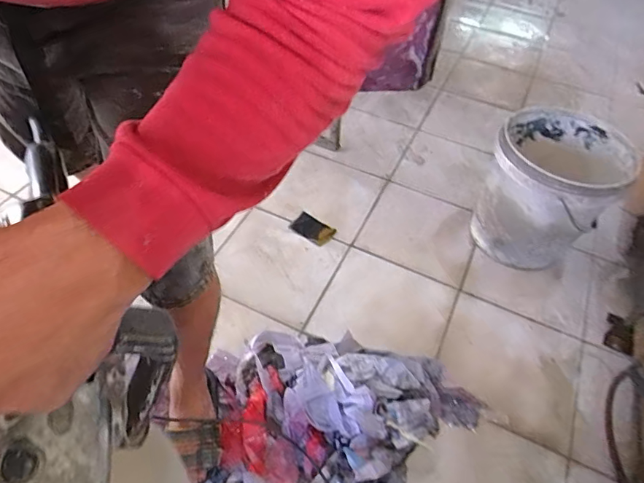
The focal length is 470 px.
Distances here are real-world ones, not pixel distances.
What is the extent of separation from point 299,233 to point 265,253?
11.3 cm

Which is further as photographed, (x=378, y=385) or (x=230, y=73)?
(x=378, y=385)

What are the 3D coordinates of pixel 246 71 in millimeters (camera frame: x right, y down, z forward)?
(-39, -86, 240)

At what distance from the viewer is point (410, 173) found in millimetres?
1483

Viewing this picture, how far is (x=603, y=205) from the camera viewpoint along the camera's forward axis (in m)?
1.055

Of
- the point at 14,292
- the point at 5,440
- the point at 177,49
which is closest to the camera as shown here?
the point at 14,292

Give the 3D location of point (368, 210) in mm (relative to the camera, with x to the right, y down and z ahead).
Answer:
(134, -89, 1384)

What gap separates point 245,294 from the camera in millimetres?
1126

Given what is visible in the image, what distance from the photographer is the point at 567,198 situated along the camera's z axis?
1.055 m

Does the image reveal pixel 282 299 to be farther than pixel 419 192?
No

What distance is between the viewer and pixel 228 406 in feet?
3.055

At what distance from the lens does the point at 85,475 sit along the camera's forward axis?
279mm

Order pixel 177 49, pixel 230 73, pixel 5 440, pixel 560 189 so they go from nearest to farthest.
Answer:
pixel 230 73 < pixel 5 440 < pixel 177 49 < pixel 560 189

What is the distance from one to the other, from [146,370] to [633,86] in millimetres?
1913

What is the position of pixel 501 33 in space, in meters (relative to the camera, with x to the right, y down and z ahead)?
(0.792, -0.920, 2.150)

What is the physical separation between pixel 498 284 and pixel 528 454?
432 mm

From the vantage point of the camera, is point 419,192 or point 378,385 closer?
point 378,385

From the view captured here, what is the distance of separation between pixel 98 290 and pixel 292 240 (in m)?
1.053

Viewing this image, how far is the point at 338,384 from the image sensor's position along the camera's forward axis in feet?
2.648

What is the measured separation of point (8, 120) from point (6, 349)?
553 mm

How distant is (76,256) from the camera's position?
199 millimetres

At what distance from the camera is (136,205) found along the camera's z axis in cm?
20.8

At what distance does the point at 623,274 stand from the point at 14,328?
1.444 meters
